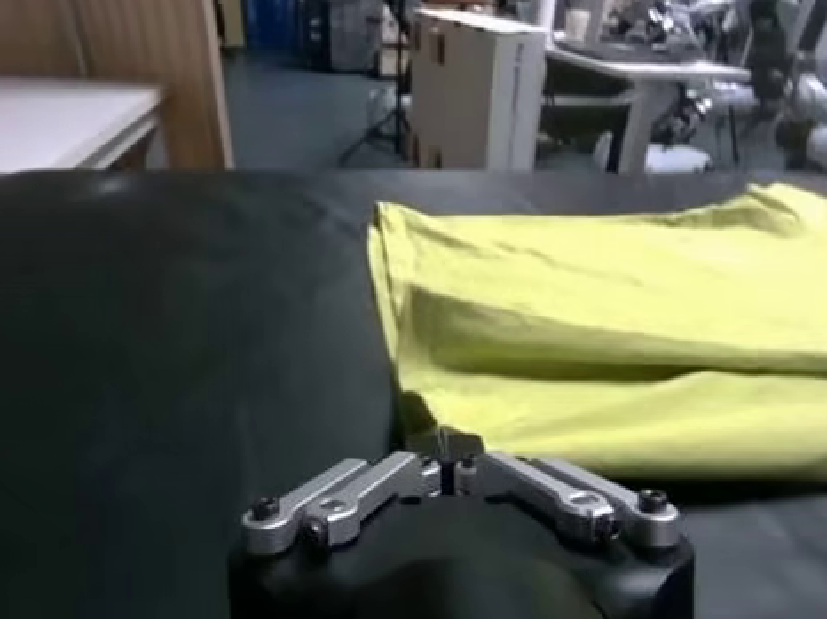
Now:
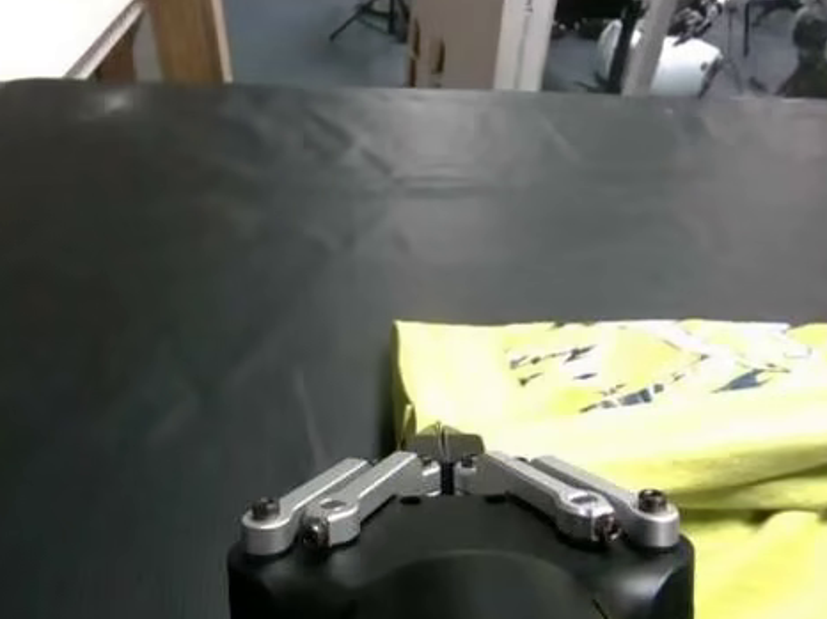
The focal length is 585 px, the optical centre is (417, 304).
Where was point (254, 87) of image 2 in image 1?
[243, 173]
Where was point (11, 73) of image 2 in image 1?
[18, 165]
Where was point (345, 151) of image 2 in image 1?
[320, 220]
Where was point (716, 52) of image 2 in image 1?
[705, 157]
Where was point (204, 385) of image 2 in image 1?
[150, 422]
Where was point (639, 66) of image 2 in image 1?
[628, 163]
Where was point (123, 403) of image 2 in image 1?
[63, 438]
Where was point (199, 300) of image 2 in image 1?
[159, 346]
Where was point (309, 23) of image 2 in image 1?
[321, 147]
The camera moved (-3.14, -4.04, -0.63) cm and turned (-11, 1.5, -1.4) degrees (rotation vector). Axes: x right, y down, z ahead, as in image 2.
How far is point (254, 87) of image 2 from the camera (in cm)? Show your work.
Match in image 1: (243, 173)
Lens distortion: small
With the camera's turn undone = (243, 173) rotated by (11, -1.5, 1.4) degrees = (219, 42)
Shift in y = 42 - 87 = -45 px
Pixels from centre = 42 - 304 = -262 px
Depth = (focal length · move down - pixels from centre · move ahead) / shift = (585 · (-4.04) - (-262) · (-0.63)) / (-45) = (-2363.4 - 165.06) / (-45) = -2528.46 / (-45) = 56.2 cm
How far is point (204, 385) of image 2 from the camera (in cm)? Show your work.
Match in image 1: (150, 422)
Lens distortion: small
With the camera's turn undone = (150, 422) rotated by (11, -1.5, 1.4) degrees = (135, 302)
Shift in y = 302 - 385 = -83 px
Pixels from centre = 302 - 304 = -2 px
Depth = (focal length · move down - pixels from centre · move ahead) / shift = (585 · (-4.04) - (-2) · (-0.63)) / (-83) = (-2363.4 - 1.26) / (-83) = -2364.66 / (-83) = 28.5 cm
